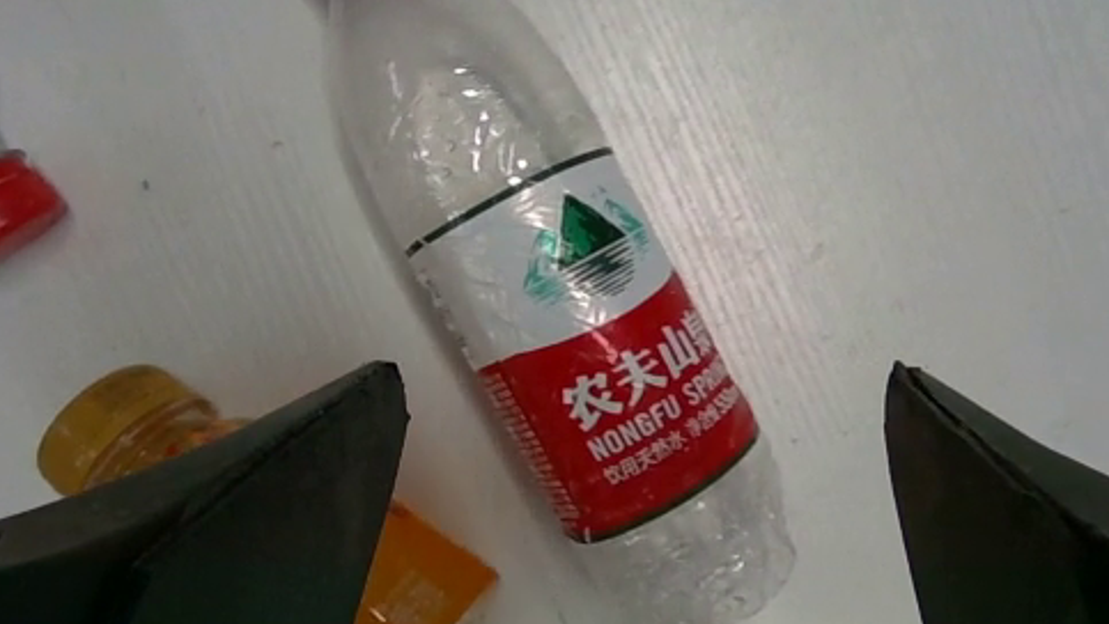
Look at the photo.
* **the label at pixel column 554, row 283 width estimate:** 2.3 inches.
* **point-to-point distance the orange-filled bottle at pixel column 141, row 416–the label at pixel column 554, row 283:** 4.6 inches.
* **physical length of the label at pixel column 554, row 283:** 3.5 inches.
